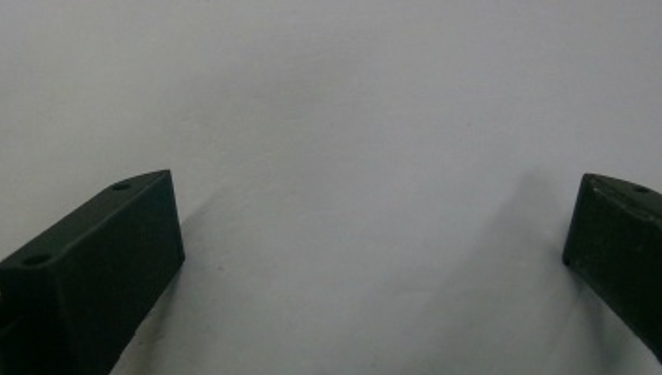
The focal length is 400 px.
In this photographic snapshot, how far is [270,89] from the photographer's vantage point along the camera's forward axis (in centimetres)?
11.9

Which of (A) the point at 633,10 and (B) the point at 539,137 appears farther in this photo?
(A) the point at 633,10

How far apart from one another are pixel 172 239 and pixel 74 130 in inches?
2.11

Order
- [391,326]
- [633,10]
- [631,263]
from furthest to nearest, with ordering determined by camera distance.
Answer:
1. [633,10]
2. [391,326]
3. [631,263]

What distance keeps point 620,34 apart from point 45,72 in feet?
0.592

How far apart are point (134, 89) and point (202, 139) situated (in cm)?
2.8

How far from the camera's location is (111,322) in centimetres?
6.5

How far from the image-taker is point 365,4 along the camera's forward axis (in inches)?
5.27

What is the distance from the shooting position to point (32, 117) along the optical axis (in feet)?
0.379

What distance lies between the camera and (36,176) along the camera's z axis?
0.107 m

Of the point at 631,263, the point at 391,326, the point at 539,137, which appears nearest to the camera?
the point at 631,263

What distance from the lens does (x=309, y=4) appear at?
0.438ft

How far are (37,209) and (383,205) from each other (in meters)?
0.087

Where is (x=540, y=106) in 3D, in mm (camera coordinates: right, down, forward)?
(62, -24, 116)

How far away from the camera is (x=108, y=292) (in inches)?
2.55

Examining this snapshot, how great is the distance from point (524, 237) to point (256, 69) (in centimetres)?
8.9

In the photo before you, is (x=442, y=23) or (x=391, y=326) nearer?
(x=391, y=326)

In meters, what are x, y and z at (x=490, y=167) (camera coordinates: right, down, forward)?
(0.043, -0.005, 0.107)

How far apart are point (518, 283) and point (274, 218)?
0.200 feet

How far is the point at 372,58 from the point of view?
124 mm

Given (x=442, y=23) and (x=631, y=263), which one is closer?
(x=631, y=263)

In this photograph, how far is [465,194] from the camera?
0.103 meters

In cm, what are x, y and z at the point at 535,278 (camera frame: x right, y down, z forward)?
(4.9, 2.2, 9.3)
